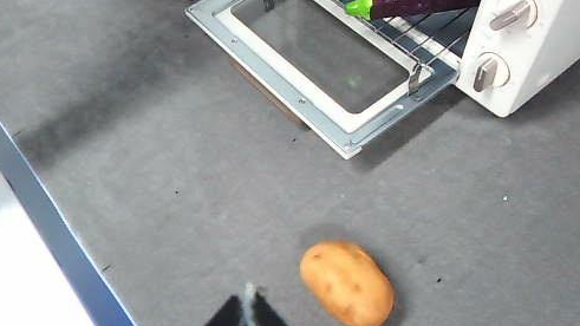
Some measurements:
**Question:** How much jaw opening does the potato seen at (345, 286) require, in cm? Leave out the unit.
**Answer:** 6.2

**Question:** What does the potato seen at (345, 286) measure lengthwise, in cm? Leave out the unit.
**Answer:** 8.9

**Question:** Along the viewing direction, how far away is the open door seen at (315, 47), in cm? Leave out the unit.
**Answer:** 66.2

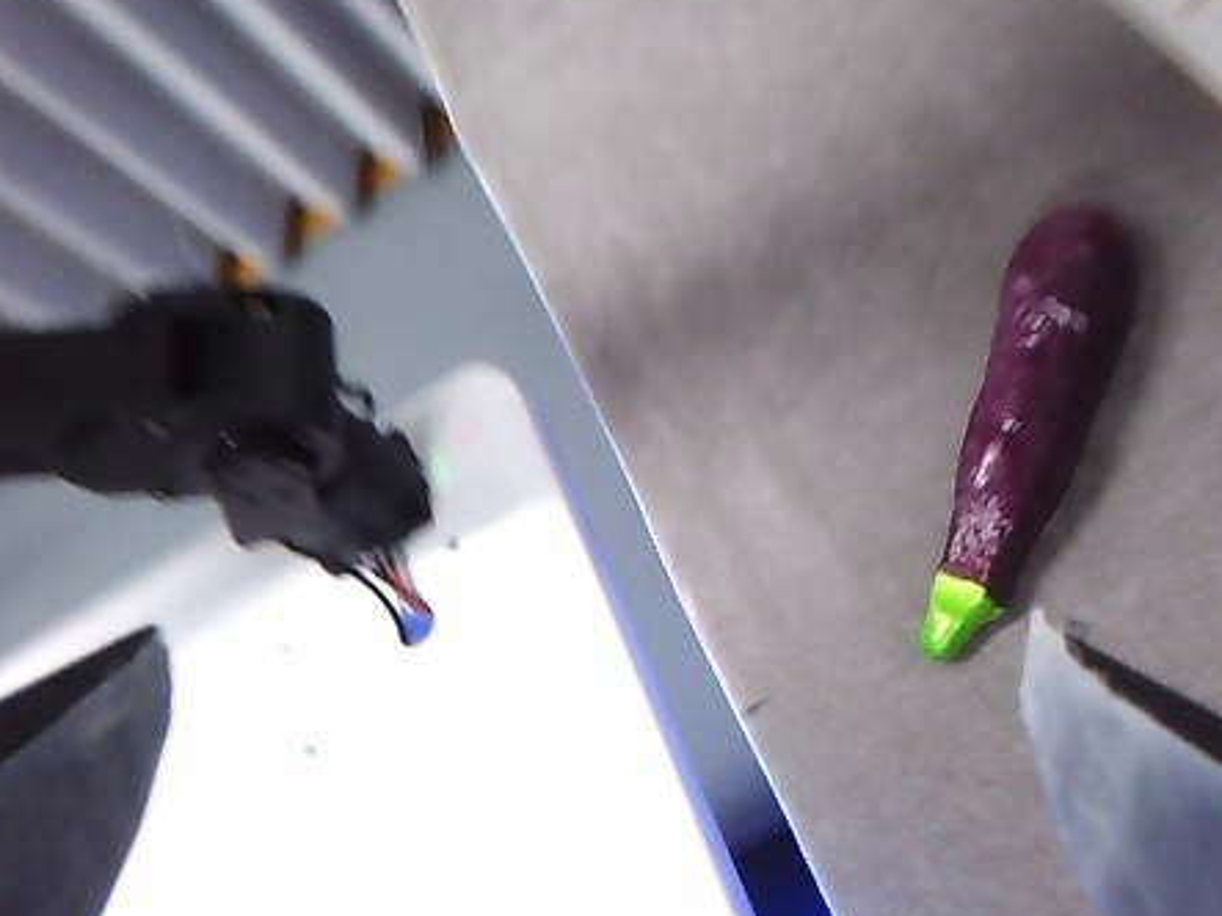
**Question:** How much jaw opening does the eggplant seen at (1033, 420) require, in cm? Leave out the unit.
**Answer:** 3.9

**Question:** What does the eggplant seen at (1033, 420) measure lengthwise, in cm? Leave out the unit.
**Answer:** 15.1

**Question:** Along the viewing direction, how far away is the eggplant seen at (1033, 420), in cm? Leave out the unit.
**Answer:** 41.7

